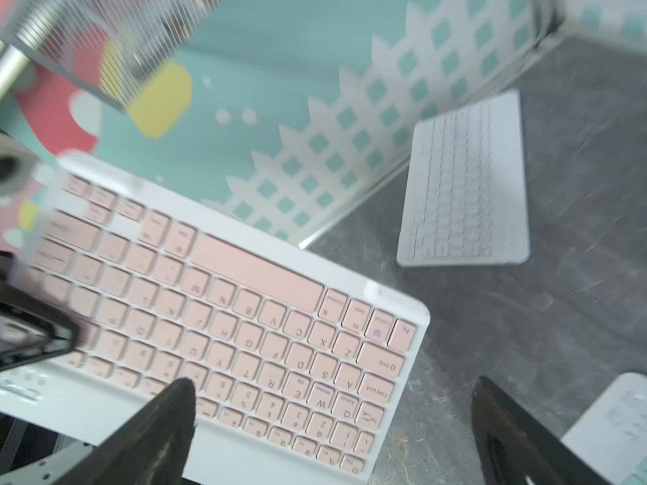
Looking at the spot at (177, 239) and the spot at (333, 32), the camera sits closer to the spot at (177, 239).
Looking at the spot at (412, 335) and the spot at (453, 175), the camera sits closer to the spot at (412, 335).
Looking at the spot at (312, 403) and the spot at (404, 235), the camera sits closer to the spot at (312, 403).
